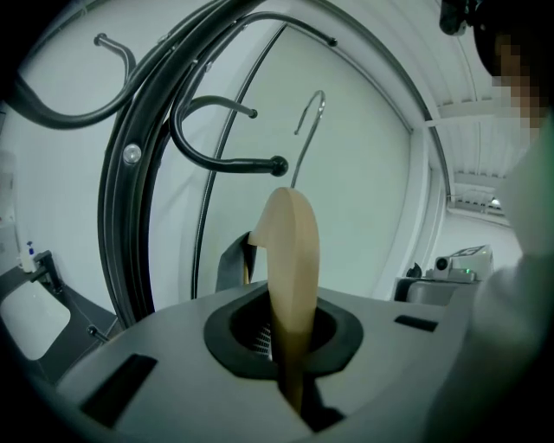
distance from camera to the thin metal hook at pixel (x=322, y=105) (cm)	53
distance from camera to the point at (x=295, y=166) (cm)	55
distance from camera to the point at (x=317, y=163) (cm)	58
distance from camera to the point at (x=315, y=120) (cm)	54
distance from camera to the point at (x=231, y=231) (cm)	52
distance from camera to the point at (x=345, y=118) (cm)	59
